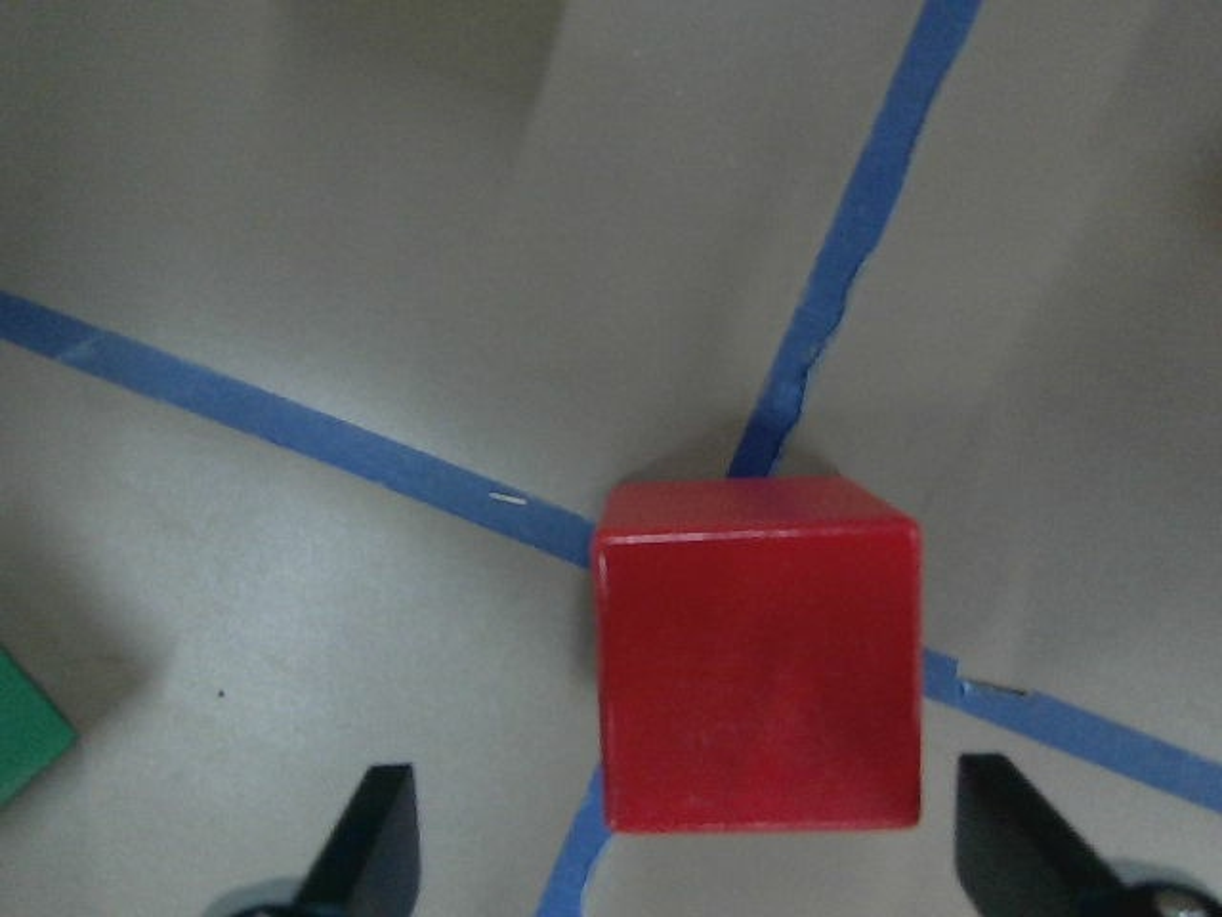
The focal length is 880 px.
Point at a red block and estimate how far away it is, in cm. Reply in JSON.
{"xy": [760, 600], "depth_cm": 13.5}
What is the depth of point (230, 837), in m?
0.20
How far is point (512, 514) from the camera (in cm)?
18.2
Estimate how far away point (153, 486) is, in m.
0.19
